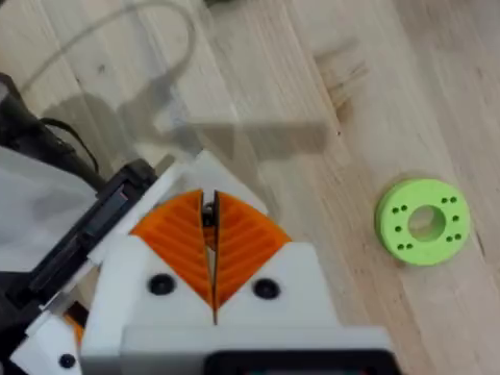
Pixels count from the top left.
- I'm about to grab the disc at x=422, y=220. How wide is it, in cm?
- 9.2 cm
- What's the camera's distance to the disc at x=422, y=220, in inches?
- 15.6 in
